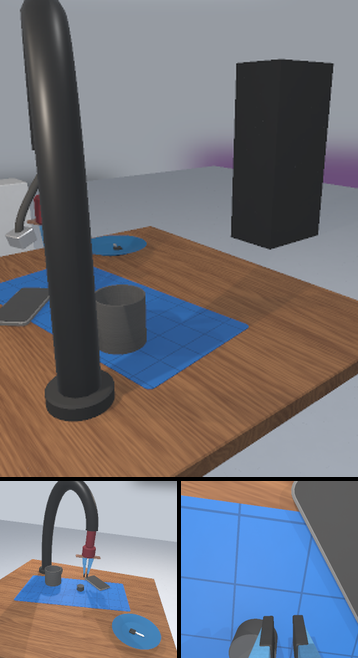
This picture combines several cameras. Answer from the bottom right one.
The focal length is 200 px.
The estimated depth of the spot at pixel 323,577 from the camera is 15.2cm.
From where the picture was taken, the cylinder seen at 247,639 is about 14.7cm away.
Along the camera's viewing axis, the spot at pixel 357,546 is 13.5cm out.
